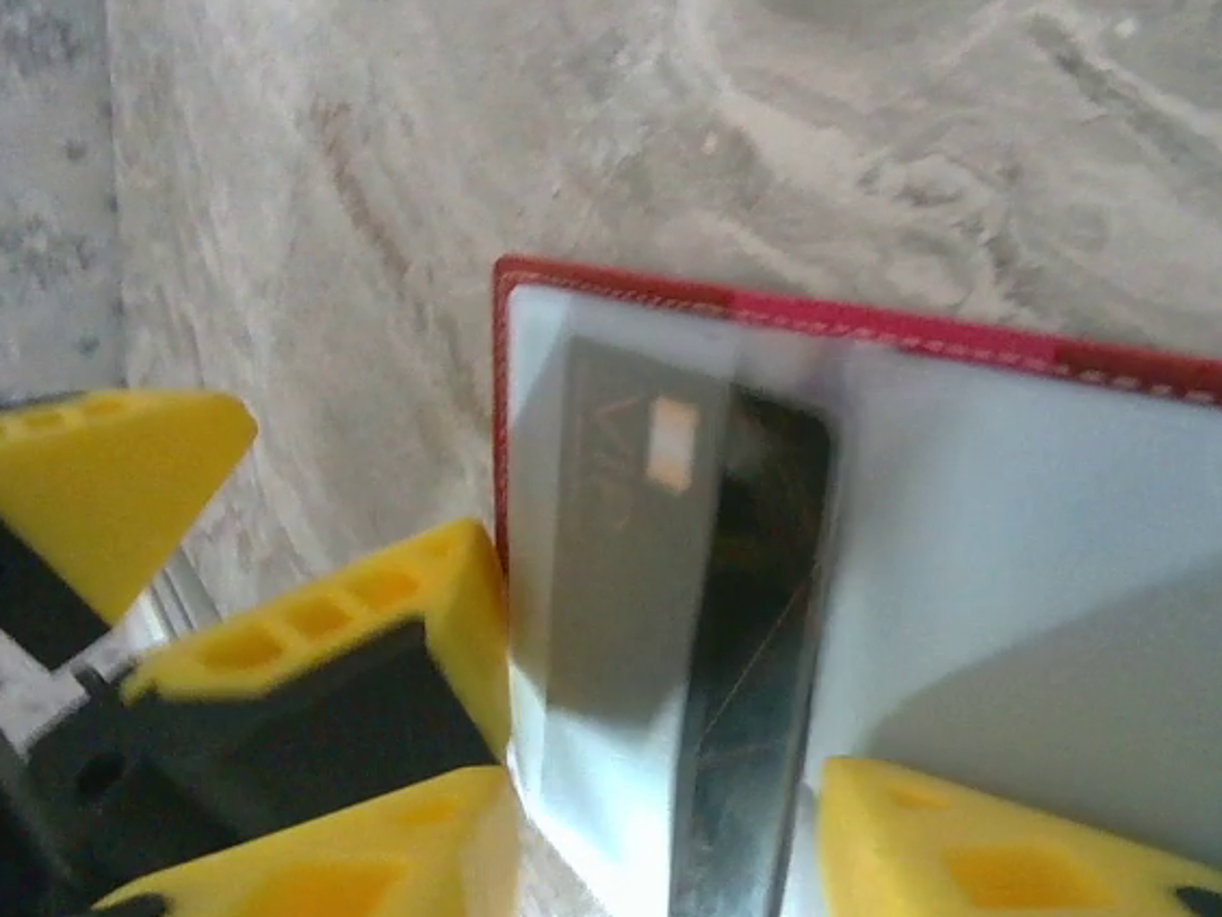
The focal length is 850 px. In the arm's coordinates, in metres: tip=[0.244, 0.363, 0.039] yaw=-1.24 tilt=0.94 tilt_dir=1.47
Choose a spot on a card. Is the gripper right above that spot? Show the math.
Card: at (711, 655)
Where the gripper would land: (790, 754)
Error right in the image ≈ -0.014 m
Error up in the image ≈ 0.010 m
Image right, in the arm's axes = (cos(yaw), sin(yaw)) = (cos(-1.24), sin(-1.24)) = (0.325, -0.946)
Image up, in the arm's axes = (-sin(yaw), cos(yaw)) = (0.946, 0.325)
Move = error right * image right + error up * image up = -0.014 * (0.325, -0.946) + 0.010 * (0.946, 0.325) = (0.005, 0.016) m
Target = tip + move = (0.244, 0.363) + (0.005, 0.016) = (0.249, 0.379) m
Length of the move = sqrt(0.005^2 + 0.016^2) = 0.017 m
Lined up (within 0.02 m)? 0.017 < 0.02, so yes
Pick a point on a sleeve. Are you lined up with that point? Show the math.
Sleeve: at (1047, 612)
Where the gripper would land: (790, 754)
Error right in the image ≈ 0.032 m
Error up in the image ≈ 0.024 m
Image right, in the arm's axes = (cos(yaw), sin(yaw)) = (cos(-1.24), sin(-1.24)) = (0.325, -0.946)
Image up, in the arm's axes = (-sin(yaw), cos(yaw)) = (0.946, 0.325)
Move = error right * image right + error up * image up = 0.032 * (0.325, -0.946) + 0.024 * (0.946, 0.325) = (0.033, -0.022) m
Target = tip + move = (0.244, 0.363) + (0.033, -0.022) = (0.277, 0.341) m
Length of the move = sqrt(0.033^2 + (-0.022)^2) = 0.040 m
Lined up (within 0.02 m)? 0.040 >= 0.02, so no
